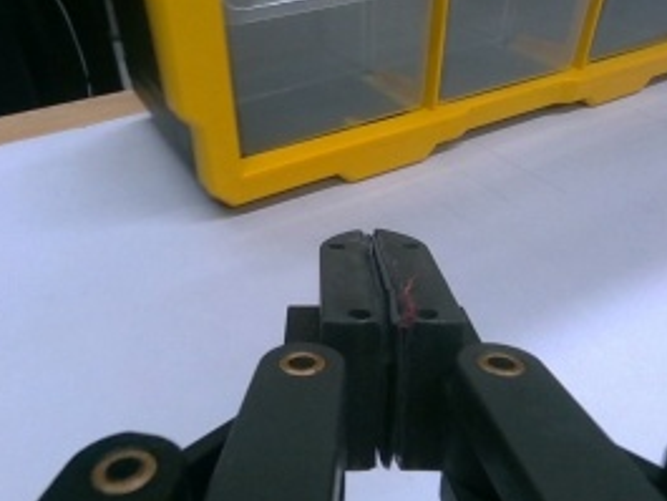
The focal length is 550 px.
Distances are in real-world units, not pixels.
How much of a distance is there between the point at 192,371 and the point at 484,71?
0.790ft

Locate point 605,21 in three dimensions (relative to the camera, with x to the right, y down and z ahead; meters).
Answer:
(0.174, -0.147, 0.355)

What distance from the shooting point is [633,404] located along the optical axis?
0.18m

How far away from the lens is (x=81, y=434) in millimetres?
174

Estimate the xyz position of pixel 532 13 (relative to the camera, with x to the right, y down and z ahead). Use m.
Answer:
(0.115, -0.137, 0.319)

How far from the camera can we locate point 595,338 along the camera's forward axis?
20.8 cm

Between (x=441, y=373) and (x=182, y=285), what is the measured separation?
169 millimetres

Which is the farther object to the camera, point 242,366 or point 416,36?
point 416,36

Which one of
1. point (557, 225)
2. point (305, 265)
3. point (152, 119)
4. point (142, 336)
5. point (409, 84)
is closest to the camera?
point (142, 336)

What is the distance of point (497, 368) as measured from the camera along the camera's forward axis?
0.08m

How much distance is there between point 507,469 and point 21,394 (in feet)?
0.60

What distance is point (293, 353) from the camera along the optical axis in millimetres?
77

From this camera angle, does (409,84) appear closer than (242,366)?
No

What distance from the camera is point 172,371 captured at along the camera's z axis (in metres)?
0.20

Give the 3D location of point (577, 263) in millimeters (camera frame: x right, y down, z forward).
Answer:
(107, 6, 244)

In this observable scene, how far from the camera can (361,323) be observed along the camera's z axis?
0.272 feet

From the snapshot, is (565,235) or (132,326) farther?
(565,235)

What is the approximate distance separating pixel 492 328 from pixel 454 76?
0.16 metres

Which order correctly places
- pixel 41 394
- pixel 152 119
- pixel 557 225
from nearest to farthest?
1. pixel 41 394
2. pixel 557 225
3. pixel 152 119

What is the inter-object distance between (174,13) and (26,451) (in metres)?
0.16

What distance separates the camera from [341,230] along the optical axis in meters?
0.26

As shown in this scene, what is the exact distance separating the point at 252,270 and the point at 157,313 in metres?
0.04

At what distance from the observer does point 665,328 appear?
0.695 ft
